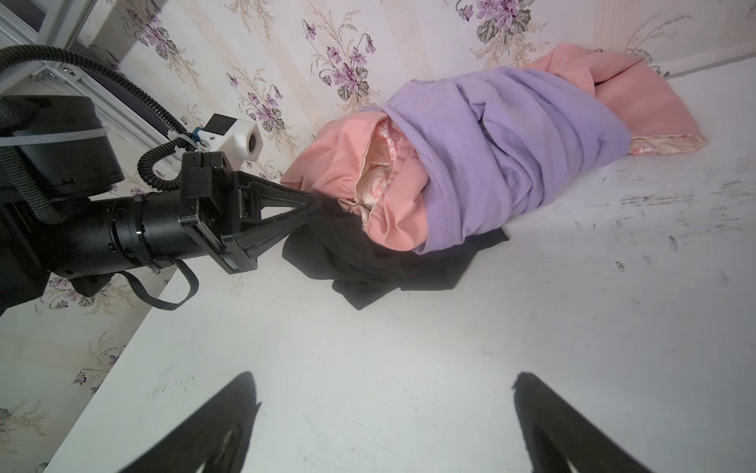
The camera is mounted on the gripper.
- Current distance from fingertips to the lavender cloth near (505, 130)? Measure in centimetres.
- roughly 22.4 centimetres
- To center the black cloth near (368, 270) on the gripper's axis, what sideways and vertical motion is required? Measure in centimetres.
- left 1.2 centimetres, then down 6.8 centimetres
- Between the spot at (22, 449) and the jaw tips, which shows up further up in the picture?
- the jaw tips
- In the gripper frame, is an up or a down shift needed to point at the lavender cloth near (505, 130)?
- up
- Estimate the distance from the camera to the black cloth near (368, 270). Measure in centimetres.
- roughly 27.6 centimetres
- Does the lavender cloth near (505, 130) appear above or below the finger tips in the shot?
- above
